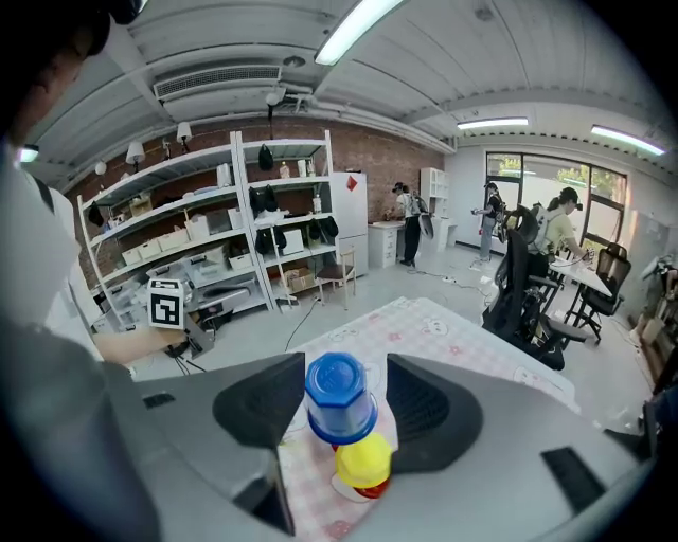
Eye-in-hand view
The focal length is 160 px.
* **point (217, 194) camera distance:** 1.24 metres
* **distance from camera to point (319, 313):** 1.79 metres
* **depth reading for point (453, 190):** 3.44 metres
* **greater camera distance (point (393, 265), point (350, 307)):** Point (393, 265)
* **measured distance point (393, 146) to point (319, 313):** 3.37 metres
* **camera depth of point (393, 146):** 2.60 metres
